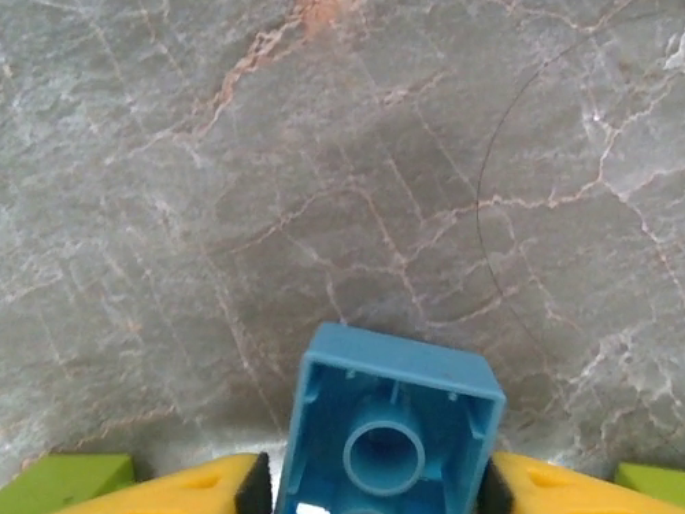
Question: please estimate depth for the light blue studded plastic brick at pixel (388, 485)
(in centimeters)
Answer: Depth: 8.0 centimeters.

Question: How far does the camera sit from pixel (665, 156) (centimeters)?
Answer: It's roughly 9.5 centimeters from the lens.

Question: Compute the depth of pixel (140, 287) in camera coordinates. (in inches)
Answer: About 4.3 inches from the camera.

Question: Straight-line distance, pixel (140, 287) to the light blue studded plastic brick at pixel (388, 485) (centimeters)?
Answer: Somewhere around 6.2 centimeters.

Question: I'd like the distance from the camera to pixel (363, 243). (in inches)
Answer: The depth is 4.1 inches.

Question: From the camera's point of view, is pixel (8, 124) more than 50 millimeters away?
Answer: yes

